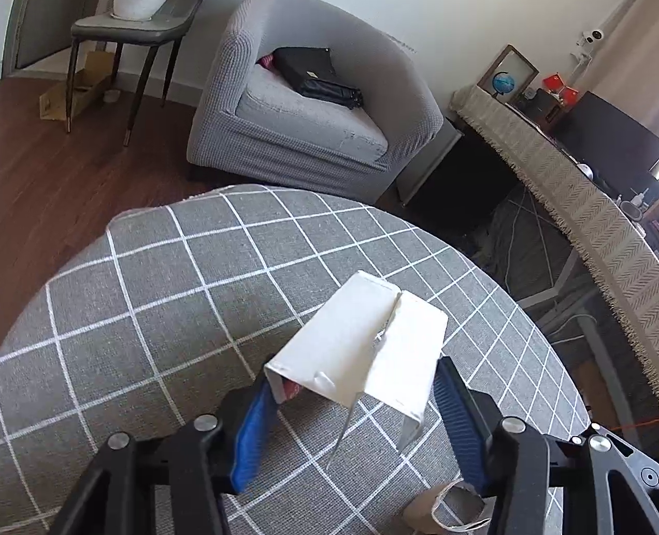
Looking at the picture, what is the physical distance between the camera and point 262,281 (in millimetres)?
175

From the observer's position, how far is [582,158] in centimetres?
106.6

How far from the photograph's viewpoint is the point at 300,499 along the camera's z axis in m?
0.107

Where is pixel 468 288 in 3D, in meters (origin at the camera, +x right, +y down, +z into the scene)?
(0.129, 0.019, 0.277)

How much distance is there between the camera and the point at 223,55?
61.4 cm

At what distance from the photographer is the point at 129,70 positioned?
1.071m

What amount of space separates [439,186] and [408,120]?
591 millimetres

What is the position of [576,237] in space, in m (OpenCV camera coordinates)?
(0.697, -0.094, 0.703)

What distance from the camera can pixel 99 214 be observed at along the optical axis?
718mm

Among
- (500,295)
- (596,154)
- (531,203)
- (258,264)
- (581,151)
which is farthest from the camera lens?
(531,203)

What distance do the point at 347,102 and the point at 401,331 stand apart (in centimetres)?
105.8

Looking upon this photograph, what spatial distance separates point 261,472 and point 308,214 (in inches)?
6.84

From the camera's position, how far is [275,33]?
929 millimetres

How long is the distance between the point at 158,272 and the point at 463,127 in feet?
4.918

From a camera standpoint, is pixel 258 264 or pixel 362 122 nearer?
pixel 258 264

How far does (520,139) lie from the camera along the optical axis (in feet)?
3.168

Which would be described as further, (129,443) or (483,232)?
(483,232)

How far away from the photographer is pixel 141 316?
12.7cm

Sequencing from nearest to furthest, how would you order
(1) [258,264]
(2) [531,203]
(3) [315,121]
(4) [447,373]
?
(4) [447,373]
(1) [258,264]
(3) [315,121]
(2) [531,203]

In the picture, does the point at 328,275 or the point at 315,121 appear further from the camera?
the point at 315,121

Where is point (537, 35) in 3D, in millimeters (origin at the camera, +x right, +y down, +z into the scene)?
(1001, -1199, 1020)

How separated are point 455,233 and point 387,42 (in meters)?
1.052

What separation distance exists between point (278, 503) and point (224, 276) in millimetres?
115
